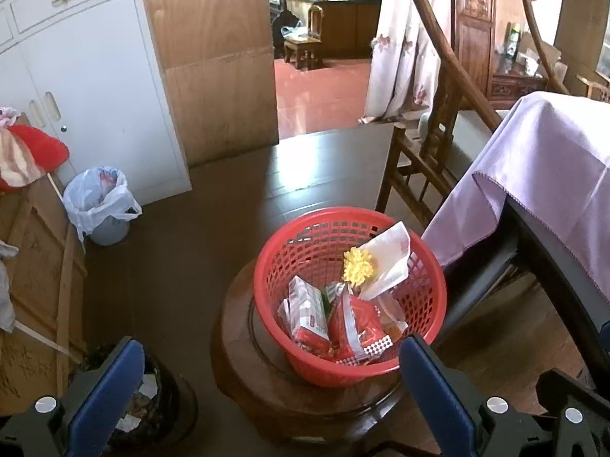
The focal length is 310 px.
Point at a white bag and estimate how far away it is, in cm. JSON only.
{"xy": [100, 204], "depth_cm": 97.4}
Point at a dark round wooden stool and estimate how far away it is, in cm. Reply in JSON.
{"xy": [251, 383], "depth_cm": 43.1}
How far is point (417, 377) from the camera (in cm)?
9.2
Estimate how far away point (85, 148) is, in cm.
98.1
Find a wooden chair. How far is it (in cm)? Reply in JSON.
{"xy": [440, 127], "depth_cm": 59.5}
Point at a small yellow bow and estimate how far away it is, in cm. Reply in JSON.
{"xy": [358, 266], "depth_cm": 37.3}
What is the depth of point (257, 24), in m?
1.184
